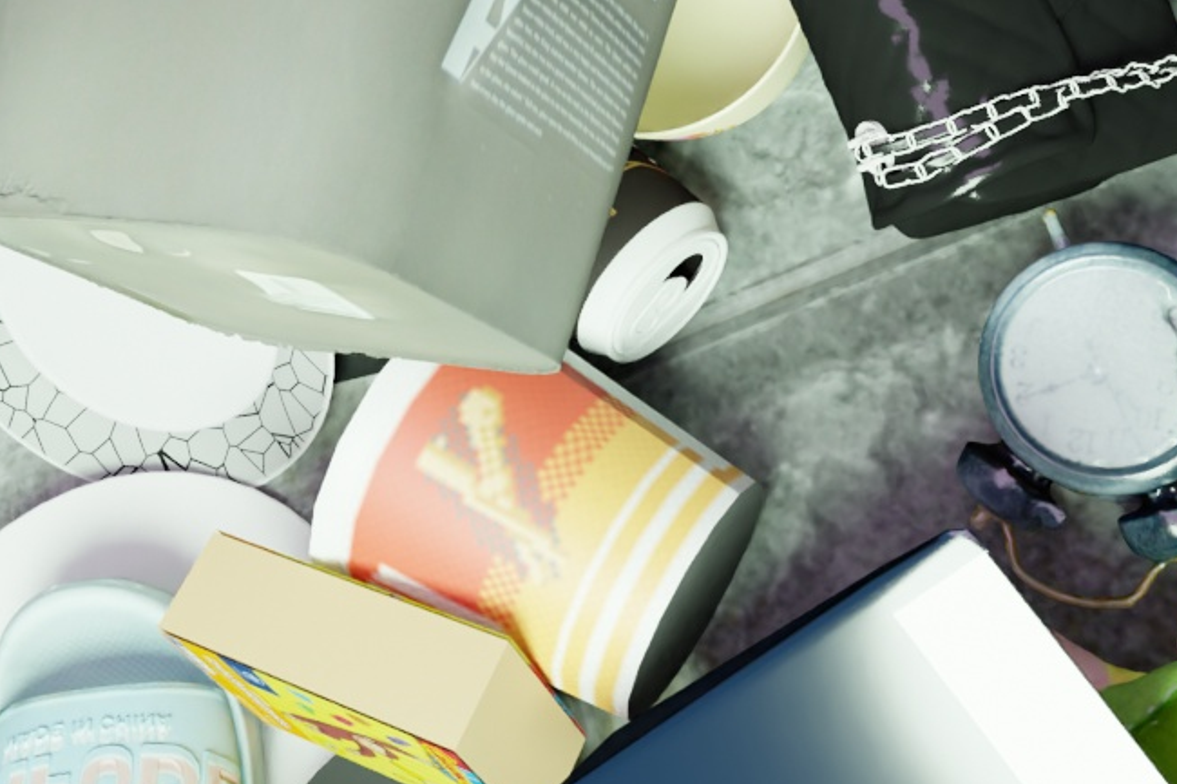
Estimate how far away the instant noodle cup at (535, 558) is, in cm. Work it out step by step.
Edge pixels: (355, 410), (719, 604)
Real size ≈ 14.9 cm
Size in pixels = sqrt((719 - 355)^2 + (604 - 410)^2) = 412 px
Focal length ≈ 1660 px
Depth = focal length * real size / size in pixels = 1660 * 14.9 / 412 = 60.0 cm
